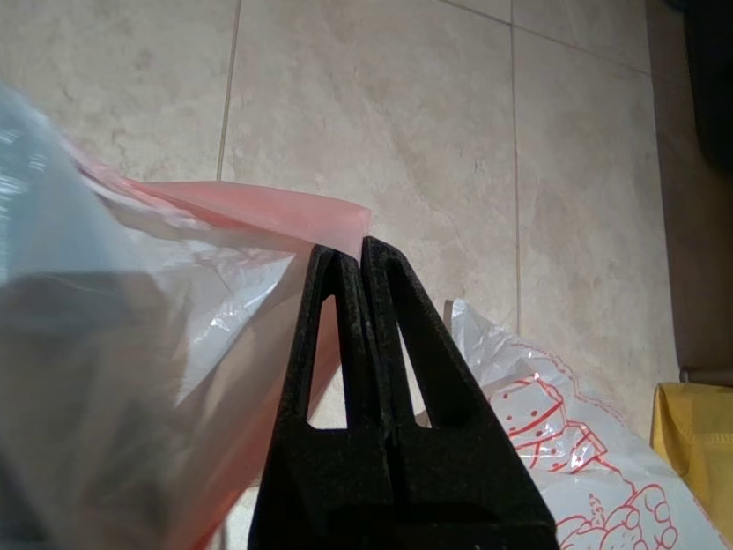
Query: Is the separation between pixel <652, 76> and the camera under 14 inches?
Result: no
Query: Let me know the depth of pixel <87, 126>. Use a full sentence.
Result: The z-distance from the camera to pixel <87, 126> is 45.2 centimetres.
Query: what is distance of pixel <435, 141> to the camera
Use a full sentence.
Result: Pixel <435, 141> lies at roughly 62.5 centimetres from the camera.
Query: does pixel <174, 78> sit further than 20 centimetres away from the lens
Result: yes
